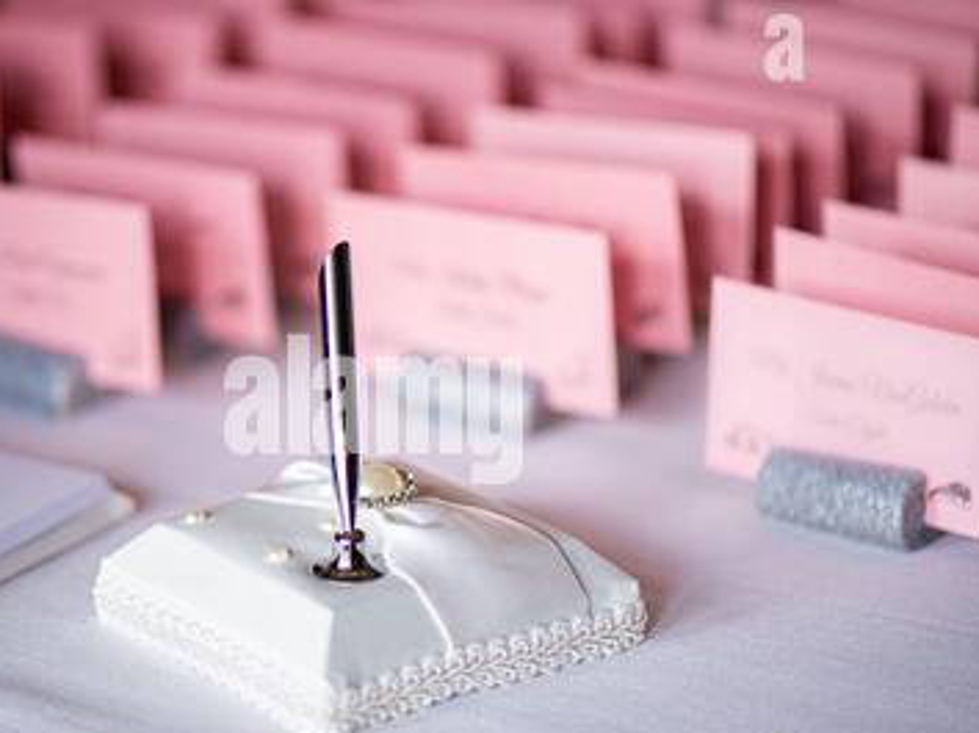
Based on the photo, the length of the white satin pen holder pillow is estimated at 6.7 inches.
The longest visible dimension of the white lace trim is 6.4 inches.
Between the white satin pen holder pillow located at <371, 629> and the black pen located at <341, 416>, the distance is 2.6 inches.
